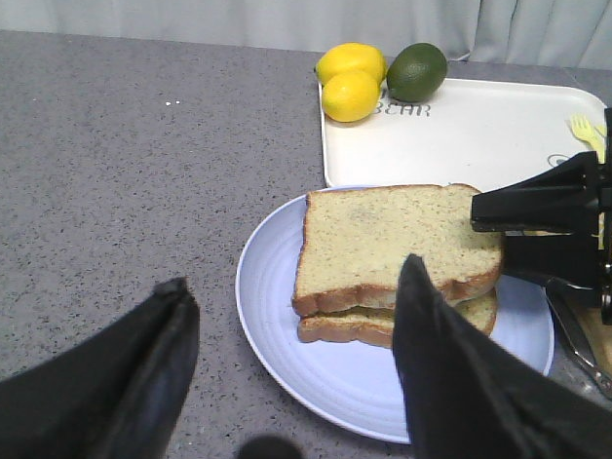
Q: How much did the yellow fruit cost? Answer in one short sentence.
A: The photo doesn't show what the yellow fruit cost, so I can't tell.
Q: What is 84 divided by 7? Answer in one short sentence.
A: 84 divided by 7 is 12.
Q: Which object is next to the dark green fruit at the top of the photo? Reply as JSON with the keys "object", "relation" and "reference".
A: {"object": "yellow fruit", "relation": "next to", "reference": "dark green fruit"}
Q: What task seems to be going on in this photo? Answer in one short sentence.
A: A black gripper seems to be stacking one slice of bread on another to make a sandwich.
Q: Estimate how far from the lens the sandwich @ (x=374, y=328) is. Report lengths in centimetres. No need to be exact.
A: 33cm.
